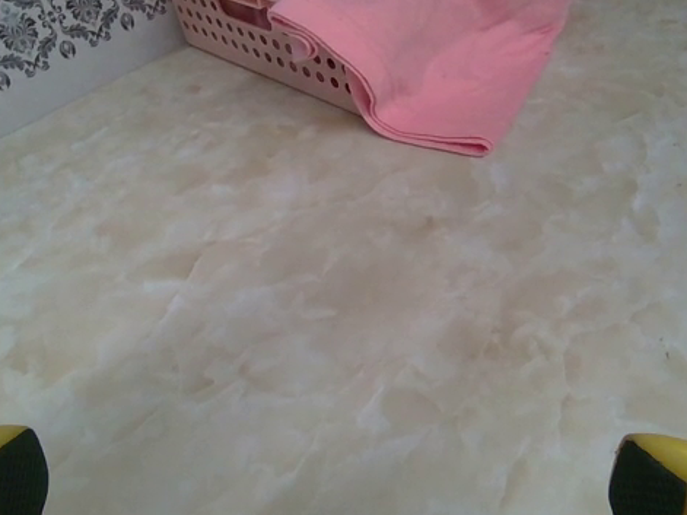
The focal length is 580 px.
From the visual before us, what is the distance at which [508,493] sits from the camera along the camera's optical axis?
22.1 centimetres

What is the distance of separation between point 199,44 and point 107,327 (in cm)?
32.2

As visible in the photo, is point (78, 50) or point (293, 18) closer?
point (293, 18)

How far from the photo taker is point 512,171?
0.355 metres

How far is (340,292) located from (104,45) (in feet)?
1.131

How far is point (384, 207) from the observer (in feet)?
1.132

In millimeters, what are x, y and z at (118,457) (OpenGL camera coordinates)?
(-99, -88, -249)

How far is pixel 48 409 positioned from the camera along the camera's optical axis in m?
0.270

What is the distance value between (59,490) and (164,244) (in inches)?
5.93

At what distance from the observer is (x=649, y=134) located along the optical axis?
36.4 cm

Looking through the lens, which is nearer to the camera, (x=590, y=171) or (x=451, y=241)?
(x=451, y=241)

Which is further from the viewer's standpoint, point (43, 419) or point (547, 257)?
point (547, 257)

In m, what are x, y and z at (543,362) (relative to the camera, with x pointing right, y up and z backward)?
(0.089, -0.047, -0.260)

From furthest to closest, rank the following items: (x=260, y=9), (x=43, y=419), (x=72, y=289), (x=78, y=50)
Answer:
(x=78, y=50) → (x=260, y=9) → (x=72, y=289) → (x=43, y=419)

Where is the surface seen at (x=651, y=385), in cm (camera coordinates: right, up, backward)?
(13.0, -5.4, -24.6)

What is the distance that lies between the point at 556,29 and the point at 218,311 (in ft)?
1.176

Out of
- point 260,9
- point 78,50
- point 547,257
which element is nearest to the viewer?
point 547,257

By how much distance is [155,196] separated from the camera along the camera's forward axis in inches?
14.94

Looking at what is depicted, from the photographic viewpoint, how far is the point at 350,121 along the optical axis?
0.414m

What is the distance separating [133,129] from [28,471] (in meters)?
0.396

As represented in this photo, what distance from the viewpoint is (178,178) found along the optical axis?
0.390 meters

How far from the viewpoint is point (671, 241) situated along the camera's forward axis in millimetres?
300

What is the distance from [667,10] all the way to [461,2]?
192mm
